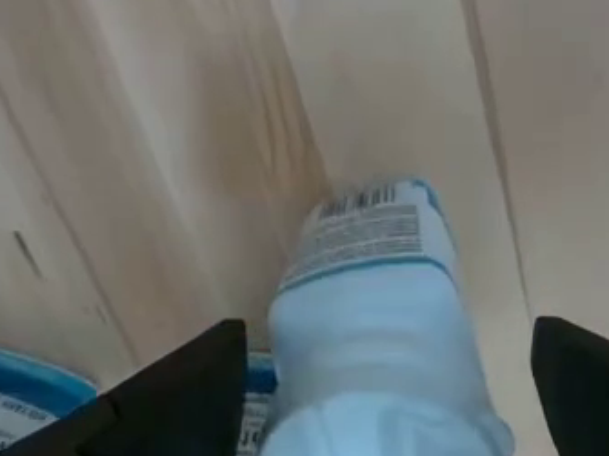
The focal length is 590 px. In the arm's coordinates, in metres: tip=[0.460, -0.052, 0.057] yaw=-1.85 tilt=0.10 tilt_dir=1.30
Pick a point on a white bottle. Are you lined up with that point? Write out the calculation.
White bottle: at (388, 449)
Going straight down, the gripper lands at: (389, 346)
Error right in the picture: about 0.000 m
Error up in the picture: about -0.002 m
Picture right, in the arm's axes = (cos(yaw), sin(yaw)) = (cos(-1.85), sin(-1.85)) = (-0.276, -0.961)
Picture up, in the arm's axes = (-sin(yaw), cos(yaw)) = (0.961, -0.276)
Move = error right * picture right + error up * picture up = 0.000 * (-0.276, -0.961) + (-0.002) * (0.961, -0.276) = (-0.002, 0.001) m
Target = tip + move = (0.460, -0.052) + (-0.002, 0.001) = (0.458, -0.051) m
Length of the move = sqrt((-0.002)^2 + 0.001^2) = 0.002 m
Lined up (within 0.02 m)? 0.002 < 0.02, so yes
